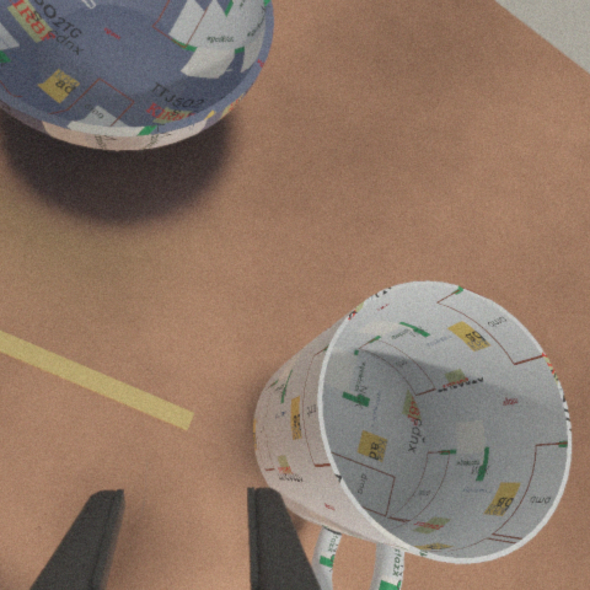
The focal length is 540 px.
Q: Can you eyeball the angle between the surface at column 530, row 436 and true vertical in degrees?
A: 0°
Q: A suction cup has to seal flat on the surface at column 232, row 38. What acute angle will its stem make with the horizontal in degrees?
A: 39°
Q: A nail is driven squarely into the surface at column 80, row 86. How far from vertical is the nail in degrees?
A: 0°
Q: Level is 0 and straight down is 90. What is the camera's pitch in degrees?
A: 65°
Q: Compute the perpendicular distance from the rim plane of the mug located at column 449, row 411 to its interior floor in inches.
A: 4.0 inches
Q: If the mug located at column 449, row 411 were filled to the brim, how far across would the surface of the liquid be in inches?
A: 3.8 inches
